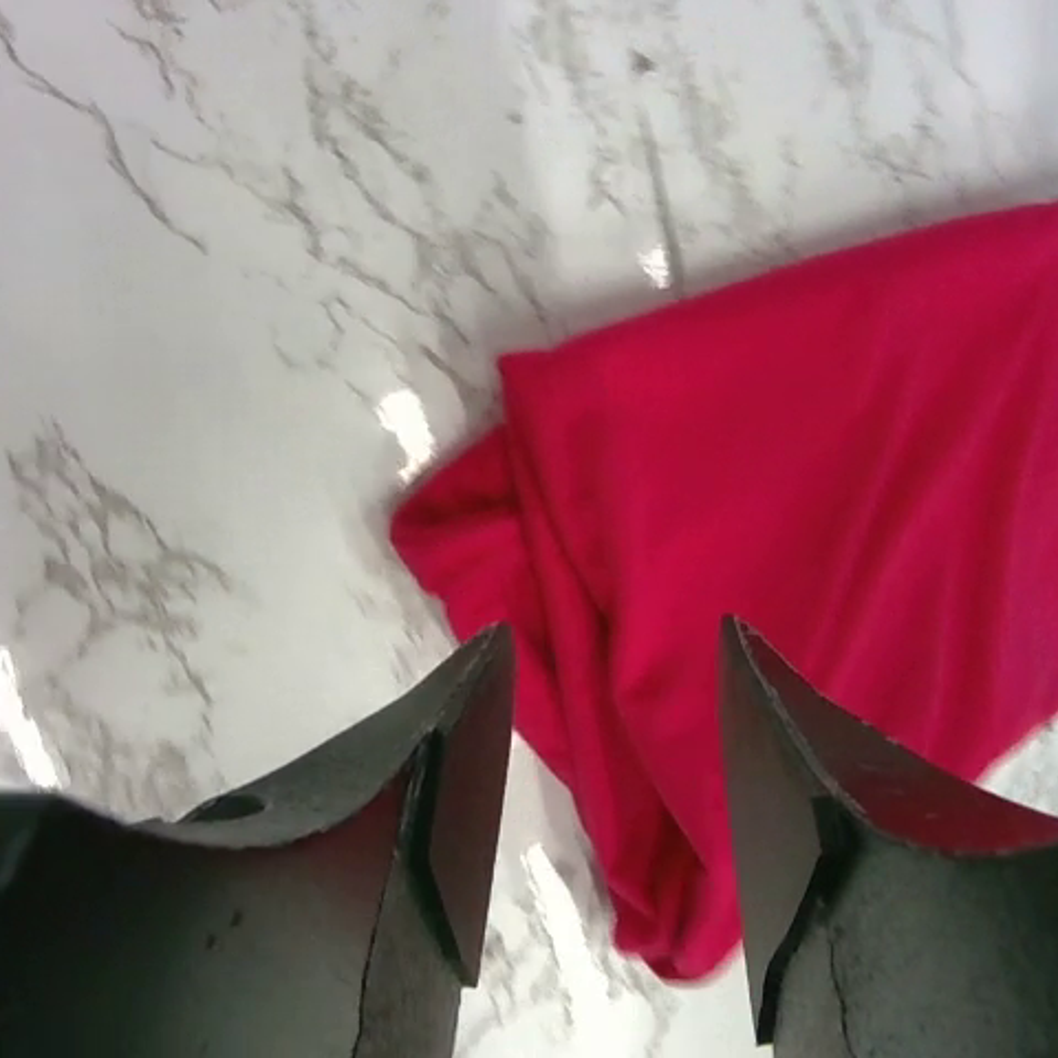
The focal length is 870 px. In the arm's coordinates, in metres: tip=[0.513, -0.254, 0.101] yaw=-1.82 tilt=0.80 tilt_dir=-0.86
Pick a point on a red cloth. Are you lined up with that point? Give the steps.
Red cloth: pixel (836, 450)
Going straight down, the gripper lands at: (466, 549)
Offset right in the image ~ 0.114 m
Offset up in the image ~ 0.016 m
Image right, in the arm's axes = (cos(yaw), sin(yaw)) = (cos(-1.82), sin(-1.82)) = (-0.247, -0.969)
Image up, in the arm's axes = (-sin(yaw), cos(yaw)) = (0.969, -0.247)
Move = offset right * image right + offset up * image up = 0.114 * (-0.247, -0.969) + 0.016 * (0.969, -0.247) = (-0.013, -0.114) m
Goal = tip + move = (0.513, -0.254) + (-0.013, -0.114) = (0.500, -0.368) m
Distance to move = sqrt((-0.013)**2 + (-0.114)**2) = 0.115 m
Lined up (within 0.02 m)? 0.115 >= 0.02, so no
